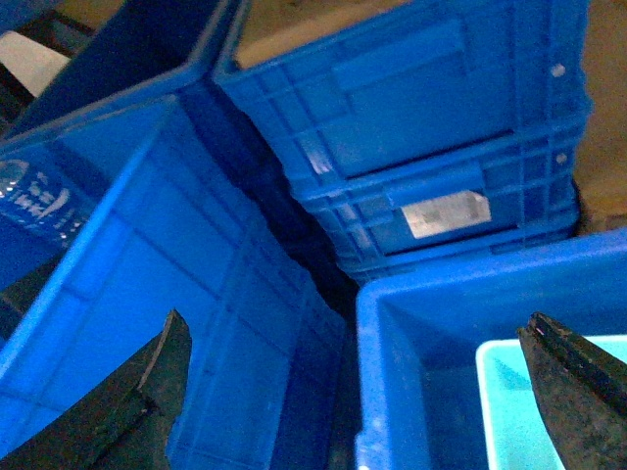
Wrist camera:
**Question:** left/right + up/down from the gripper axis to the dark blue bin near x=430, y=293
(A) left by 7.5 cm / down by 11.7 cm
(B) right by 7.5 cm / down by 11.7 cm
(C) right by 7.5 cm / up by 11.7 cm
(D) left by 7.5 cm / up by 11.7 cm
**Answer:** (B)

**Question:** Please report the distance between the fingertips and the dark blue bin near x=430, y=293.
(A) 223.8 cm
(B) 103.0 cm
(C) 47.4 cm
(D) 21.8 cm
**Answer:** (D)

